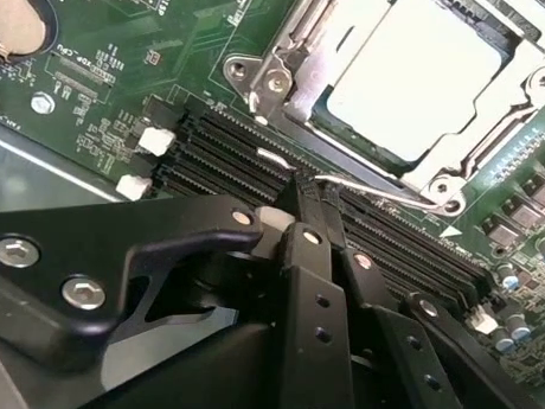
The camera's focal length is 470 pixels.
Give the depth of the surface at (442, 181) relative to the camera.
16.6 cm
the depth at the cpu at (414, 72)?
14.5 cm
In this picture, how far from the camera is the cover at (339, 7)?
13.8 cm
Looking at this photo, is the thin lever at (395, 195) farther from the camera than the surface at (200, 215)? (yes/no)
yes
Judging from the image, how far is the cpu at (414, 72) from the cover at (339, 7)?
3.0 cm
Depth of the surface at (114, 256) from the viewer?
7.9 cm
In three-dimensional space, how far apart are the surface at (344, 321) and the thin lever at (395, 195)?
9.7 cm
